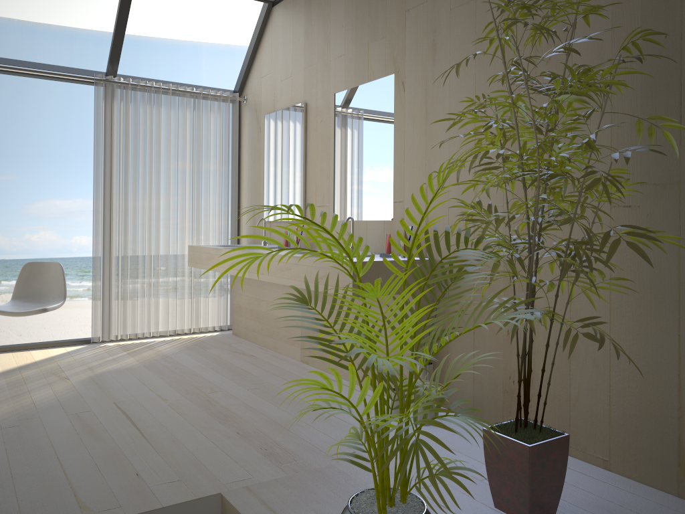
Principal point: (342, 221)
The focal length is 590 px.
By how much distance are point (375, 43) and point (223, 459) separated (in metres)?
2.50

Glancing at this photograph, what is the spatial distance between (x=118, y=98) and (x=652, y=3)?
12.5 ft

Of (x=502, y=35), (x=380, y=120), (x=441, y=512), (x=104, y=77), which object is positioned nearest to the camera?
(x=441, y=512)

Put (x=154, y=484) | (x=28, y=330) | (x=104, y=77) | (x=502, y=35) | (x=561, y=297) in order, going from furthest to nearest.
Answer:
(x=28, y=330), (x=104, y=77), (x=502, y=35), (x=561, y=297), (x=154, y=484)

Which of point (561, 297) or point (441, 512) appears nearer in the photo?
point (441, 512)

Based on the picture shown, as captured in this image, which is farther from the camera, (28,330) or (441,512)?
(28,330)

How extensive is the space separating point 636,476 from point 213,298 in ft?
11.9

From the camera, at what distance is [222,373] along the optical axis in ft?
12.4

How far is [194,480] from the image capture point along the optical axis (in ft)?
7.19

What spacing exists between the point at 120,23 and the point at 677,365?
166 inches

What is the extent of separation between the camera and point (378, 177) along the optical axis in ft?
11.8

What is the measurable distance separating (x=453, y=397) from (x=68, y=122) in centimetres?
1325

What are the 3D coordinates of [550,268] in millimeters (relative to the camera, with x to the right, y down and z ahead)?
(767, 171, 2179)

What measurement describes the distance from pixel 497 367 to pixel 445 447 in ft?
5.15

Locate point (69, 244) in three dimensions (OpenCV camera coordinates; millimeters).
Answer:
(-6393, 542, 13853)

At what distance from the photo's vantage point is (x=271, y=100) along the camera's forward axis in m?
4.82

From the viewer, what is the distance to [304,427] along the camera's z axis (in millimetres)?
2784

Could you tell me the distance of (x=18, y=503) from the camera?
2003 millimetres

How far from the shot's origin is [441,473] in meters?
1.52

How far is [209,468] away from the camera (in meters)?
2.30

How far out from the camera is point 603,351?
2345mm

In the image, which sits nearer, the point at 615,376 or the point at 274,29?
the point at 615,376

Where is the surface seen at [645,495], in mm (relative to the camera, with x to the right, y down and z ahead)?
(1079, 974, 2106)
